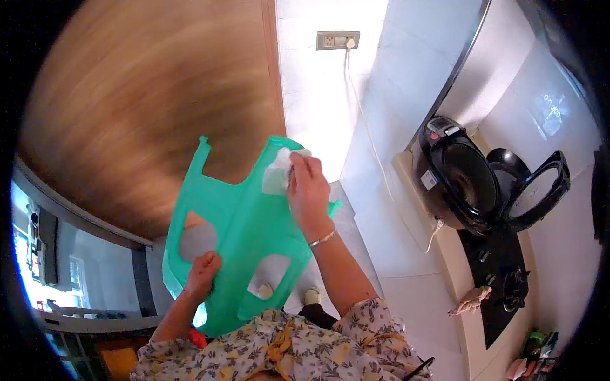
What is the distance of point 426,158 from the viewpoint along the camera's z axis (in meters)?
0.443

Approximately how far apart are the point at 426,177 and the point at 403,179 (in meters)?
0.167

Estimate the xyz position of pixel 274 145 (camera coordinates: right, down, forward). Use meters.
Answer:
(-0.064, -0.092, 0.342)

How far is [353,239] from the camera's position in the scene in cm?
133.6

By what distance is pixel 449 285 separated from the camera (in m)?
0.448

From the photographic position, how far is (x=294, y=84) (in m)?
0.626

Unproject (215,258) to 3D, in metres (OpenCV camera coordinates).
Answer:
(-0.176, 0.116, 0.318)

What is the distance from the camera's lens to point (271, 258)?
3.594 ft

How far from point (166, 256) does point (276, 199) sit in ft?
1.292

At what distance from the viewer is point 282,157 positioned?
308 millimetres

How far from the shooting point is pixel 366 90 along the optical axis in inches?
27.85

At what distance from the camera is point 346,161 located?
1252 millimetres

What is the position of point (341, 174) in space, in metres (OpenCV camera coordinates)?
(0.226, -0.160, 1.417)

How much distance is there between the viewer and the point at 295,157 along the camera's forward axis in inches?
13.02

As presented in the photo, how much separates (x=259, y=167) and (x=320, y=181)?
0.125m
